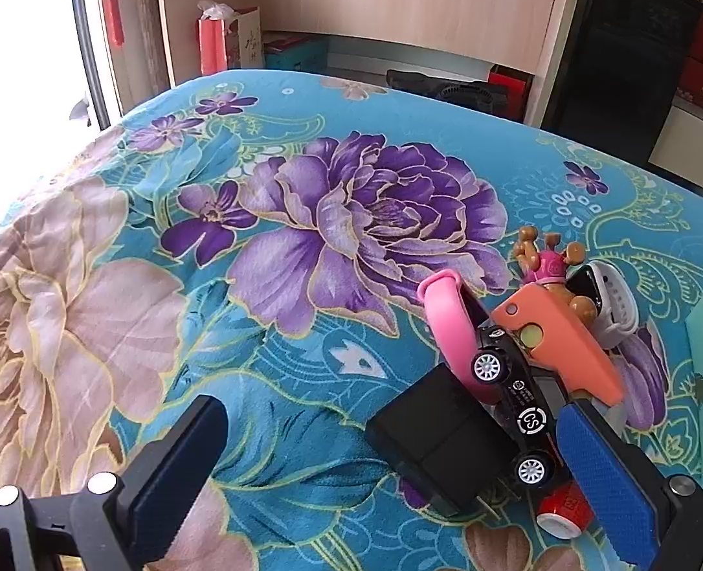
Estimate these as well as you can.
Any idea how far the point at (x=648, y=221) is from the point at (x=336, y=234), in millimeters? About 263 mm apart.
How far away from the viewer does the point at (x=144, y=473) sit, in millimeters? 73 mm from the camera.
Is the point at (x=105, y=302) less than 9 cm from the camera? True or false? false
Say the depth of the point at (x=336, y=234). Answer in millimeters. It's 249 mm away.
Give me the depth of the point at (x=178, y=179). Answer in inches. Roughly 11.1 in from the viewpoint.
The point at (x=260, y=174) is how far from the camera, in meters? That's 0.288 m.
